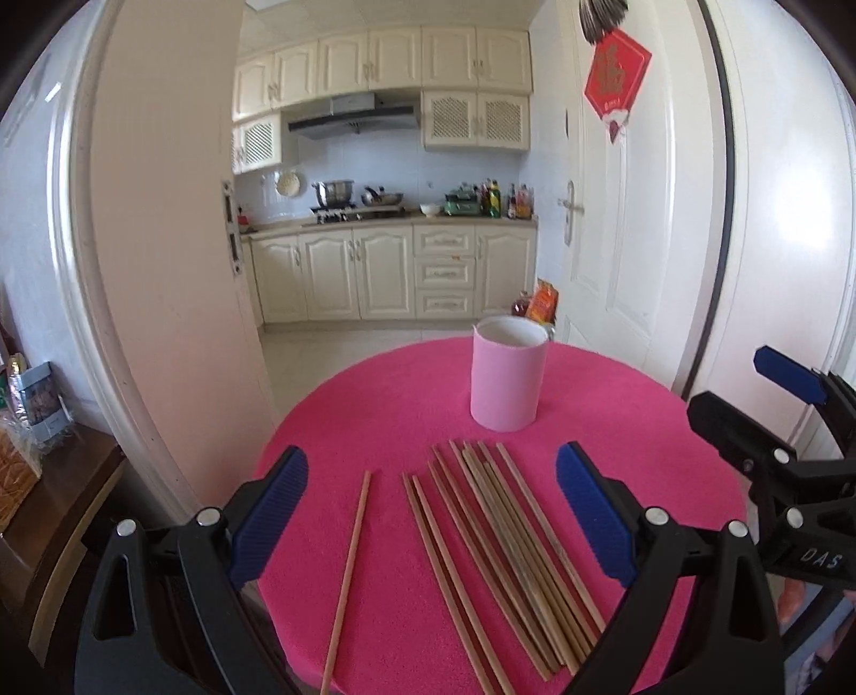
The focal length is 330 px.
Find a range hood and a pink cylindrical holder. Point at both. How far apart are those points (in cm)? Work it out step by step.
Range hood: pixel (354, 114), depth ≈ 174.3 cm
Pink cylindrical holder: pixel (501, 396), depth ≈ 34.2 cm
Difference in the image plane ≈ 178.4 cm
Depth difference = 174.3 - 34.2 = 140.1 cm
Distance = √(difference in the image plane² + depth difference²) = √(178.4² + 140.1²) = 226.8 cm
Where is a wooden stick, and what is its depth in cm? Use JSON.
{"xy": [367, 479], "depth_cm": 29.4}
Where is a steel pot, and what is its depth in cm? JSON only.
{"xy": [334, 194], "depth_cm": 211.6}
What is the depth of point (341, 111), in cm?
176.8
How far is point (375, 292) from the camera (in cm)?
224.8
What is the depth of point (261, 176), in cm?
222.7
